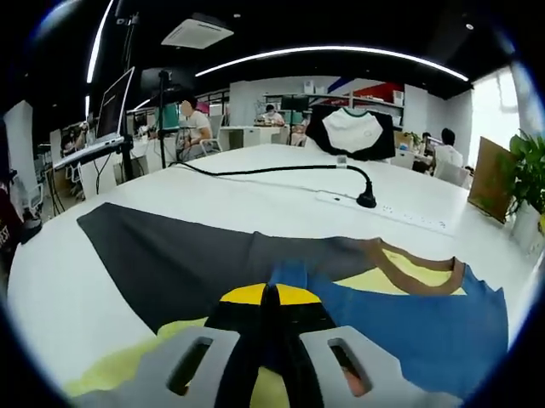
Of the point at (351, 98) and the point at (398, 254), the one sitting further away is the point at (351, 98).
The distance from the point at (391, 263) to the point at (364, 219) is 10.3 centimeters.
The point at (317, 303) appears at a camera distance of 7.8 centimeters.
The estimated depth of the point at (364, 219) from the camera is 23.8 centimeters.
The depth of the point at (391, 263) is 14.4 centimeters.
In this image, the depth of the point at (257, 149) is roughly 78.8 centimeters.
